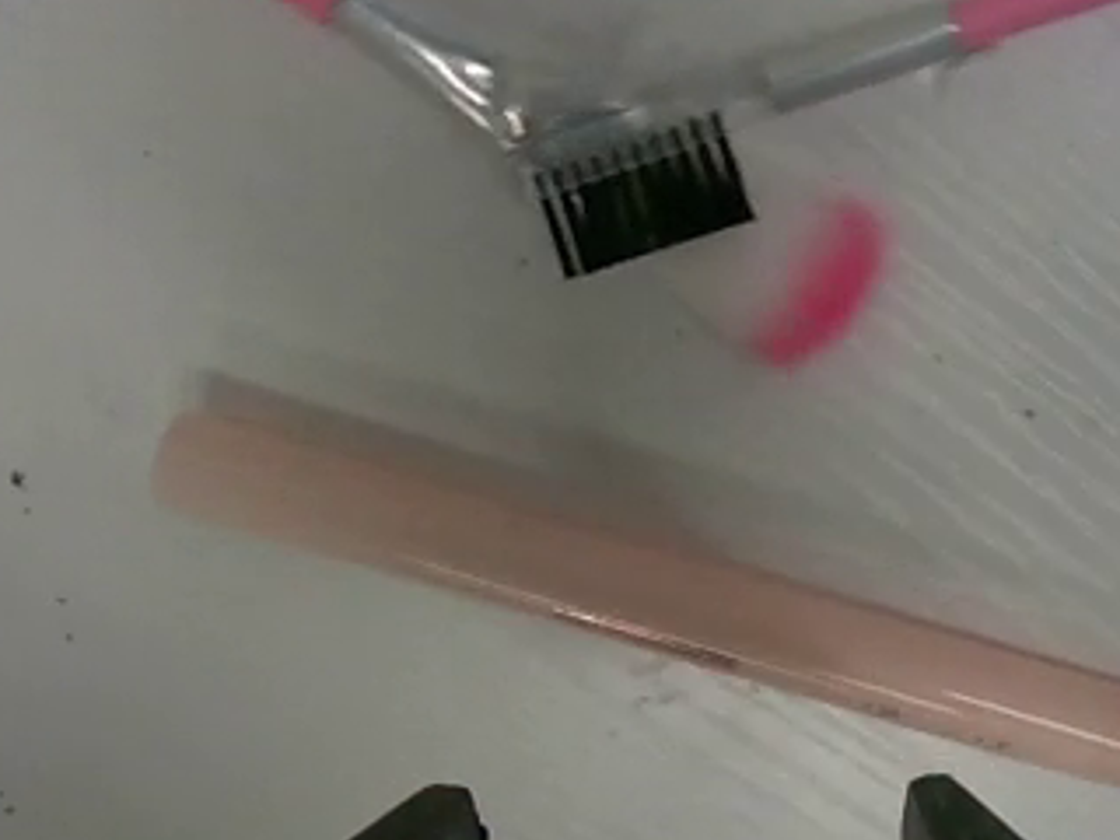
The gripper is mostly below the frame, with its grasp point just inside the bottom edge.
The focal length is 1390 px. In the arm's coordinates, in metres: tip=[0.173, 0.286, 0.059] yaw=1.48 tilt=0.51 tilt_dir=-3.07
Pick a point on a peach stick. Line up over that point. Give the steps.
Peach stick: pixel (663, 586)
Spot straight below the gripper: (721, 681)
Gap right in the image ≈ -0.007 m
Gap up in the image ≈ 0.014 m
Image right, in the arm's axes = (cos(yaw), sin(yaw)) = (cos(1.48), sin(1.48)) = (0.091, 0.996)
Image up, in the arm's axes = (-sin(yaw), cos(yaw)) = (-0.996, 0.091)
Move = gap right × image right + gap up × image up = -0.007 × (0.091, 0.996) + 0.014 × (-0.996, 0.091) = (-0.015, -0.006) m
Target = tip + move = (0.173, 0.286) + (-0.015, -0.006) = (0.158, 0.280) m
Distance to move = √((-0.015)² + (-0.006)²) = 0.016 m
Lined up to begin with (within 0.02 m)? 0.016 < 0.02, so yes
